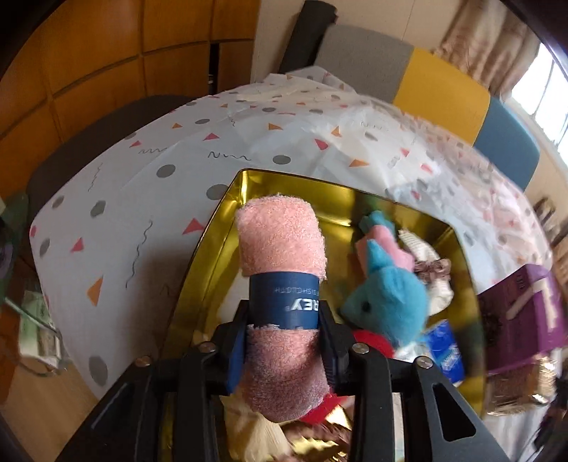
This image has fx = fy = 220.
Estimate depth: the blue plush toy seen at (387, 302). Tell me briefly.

Around 5.3 in.

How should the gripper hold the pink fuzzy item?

Gently, around its middle band

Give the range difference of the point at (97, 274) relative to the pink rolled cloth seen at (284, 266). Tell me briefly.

2.9 in, approximately.

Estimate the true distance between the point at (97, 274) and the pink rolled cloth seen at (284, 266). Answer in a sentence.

It comes to 8.7 in.

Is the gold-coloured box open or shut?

Open

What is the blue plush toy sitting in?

A gold-coloured box

